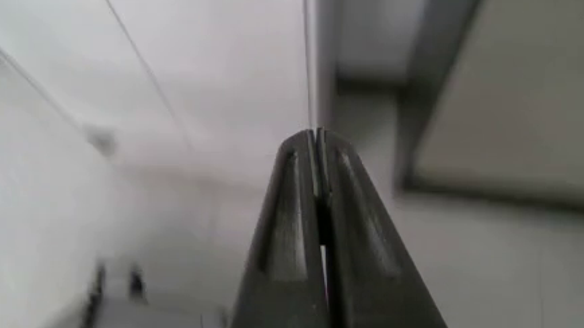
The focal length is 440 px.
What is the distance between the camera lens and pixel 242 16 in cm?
64.4

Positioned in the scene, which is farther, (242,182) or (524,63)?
(242,182)

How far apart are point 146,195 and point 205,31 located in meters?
0.552

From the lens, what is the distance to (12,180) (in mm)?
1119

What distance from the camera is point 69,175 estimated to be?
1122 millimetres

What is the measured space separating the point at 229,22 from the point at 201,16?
1.71 inches

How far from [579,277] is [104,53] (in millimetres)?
1147

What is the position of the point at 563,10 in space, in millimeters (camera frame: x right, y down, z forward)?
(340, -193, 556)

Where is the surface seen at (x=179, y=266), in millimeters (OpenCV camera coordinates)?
(-272, 248, 1059)

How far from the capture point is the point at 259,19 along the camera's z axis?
643mm

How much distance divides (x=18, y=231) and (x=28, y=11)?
1.986 feet

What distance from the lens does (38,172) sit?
1.123 metres

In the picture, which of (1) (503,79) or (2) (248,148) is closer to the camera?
(1) (503,79)

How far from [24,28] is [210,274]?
2.108ft

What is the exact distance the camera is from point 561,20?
1.879 ft

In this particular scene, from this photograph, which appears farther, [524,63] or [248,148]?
[248,148]

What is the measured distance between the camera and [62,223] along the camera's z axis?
108.8cm

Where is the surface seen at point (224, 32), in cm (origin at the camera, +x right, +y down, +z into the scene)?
(-10.7, -20.6, 69.2)

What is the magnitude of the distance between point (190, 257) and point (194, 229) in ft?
0.226

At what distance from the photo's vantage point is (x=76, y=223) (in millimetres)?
1088

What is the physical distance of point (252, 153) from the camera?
112.9 centimetres
